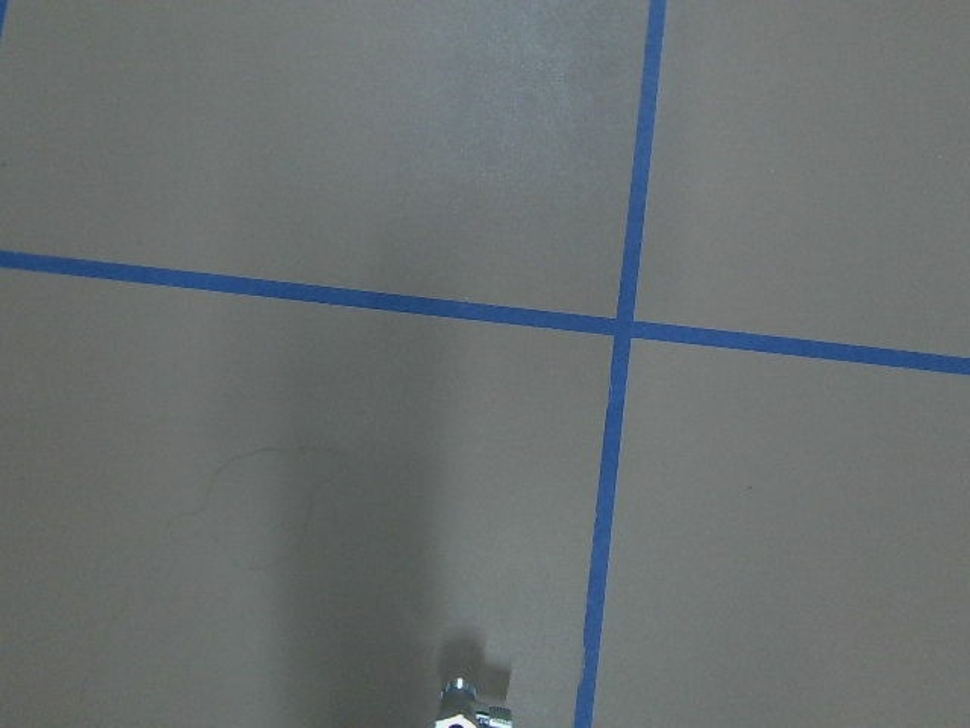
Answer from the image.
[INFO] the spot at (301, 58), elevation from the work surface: 0 mm
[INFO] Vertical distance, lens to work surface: 413 mm
